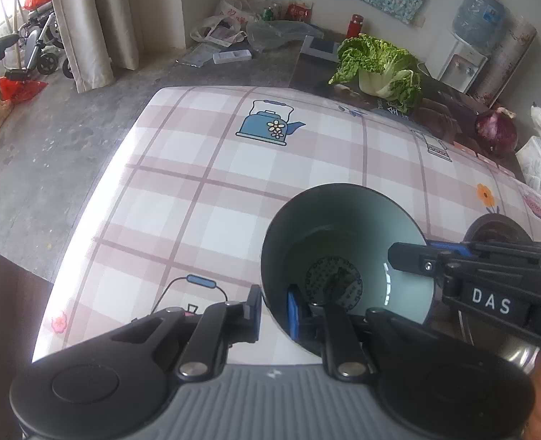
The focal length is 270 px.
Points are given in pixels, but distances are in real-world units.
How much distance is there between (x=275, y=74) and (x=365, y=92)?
84.6 cm

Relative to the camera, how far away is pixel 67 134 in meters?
0.868

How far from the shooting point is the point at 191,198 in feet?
0.730

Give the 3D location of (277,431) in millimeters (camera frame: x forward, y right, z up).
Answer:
(40, 1, -41)

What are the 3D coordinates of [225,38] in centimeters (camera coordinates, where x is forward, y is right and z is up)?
(121.3, -24.9, 100.0)

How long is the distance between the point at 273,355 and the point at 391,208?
0.420 ft

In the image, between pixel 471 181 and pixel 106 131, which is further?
pixel 106 131

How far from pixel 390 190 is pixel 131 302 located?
251 millimetres

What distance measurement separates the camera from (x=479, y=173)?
282 millimetres

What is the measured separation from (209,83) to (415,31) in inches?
54.65

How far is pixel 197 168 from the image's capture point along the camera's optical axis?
23.7cm

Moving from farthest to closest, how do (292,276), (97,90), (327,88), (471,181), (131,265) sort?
1. (97,90)
2. (327,88)
3. (471,181)
4. (131,265)
5. (292,276)

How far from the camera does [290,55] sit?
1208 millimetres

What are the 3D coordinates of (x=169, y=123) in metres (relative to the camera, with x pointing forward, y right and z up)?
(0.263, -0.109, 0.105)

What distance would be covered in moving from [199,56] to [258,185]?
4.126 ft

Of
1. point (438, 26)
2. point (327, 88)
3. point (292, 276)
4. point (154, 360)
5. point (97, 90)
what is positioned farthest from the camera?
point (438, 26)

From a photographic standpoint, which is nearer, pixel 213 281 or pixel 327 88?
pixel 213 281

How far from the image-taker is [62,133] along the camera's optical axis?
34.19 inches

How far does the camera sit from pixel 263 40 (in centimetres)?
116.7

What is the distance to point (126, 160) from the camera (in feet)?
0.780

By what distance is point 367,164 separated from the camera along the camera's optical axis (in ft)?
0.847

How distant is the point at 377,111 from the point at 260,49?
108.0 cm

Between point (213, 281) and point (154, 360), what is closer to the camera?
point (154, 360)
